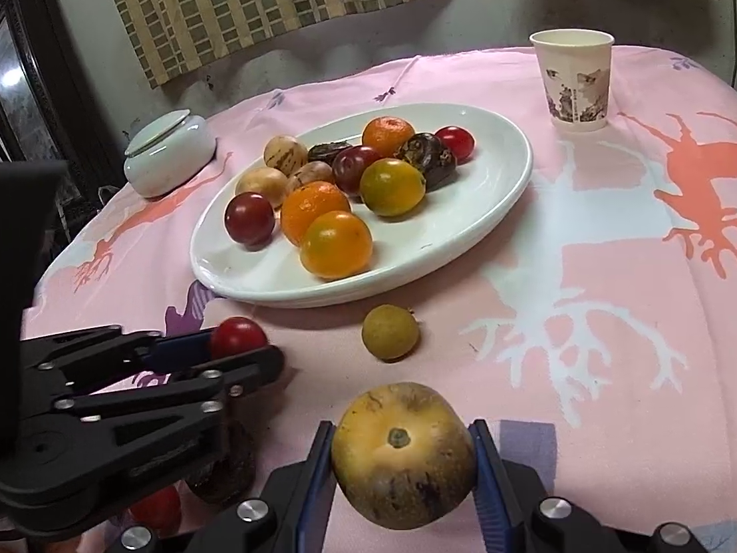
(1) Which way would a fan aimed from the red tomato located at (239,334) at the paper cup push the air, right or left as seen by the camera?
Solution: Right
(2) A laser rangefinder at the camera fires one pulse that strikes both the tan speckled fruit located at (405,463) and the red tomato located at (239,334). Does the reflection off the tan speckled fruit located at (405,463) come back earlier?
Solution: Yes
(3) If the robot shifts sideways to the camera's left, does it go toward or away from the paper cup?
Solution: Away from
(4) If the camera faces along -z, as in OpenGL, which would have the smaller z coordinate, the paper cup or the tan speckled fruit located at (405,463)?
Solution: The paper cup
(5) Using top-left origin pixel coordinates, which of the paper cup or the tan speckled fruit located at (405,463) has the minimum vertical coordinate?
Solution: The paper cup
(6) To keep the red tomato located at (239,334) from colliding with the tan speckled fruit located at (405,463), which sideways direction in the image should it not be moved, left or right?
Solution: Right
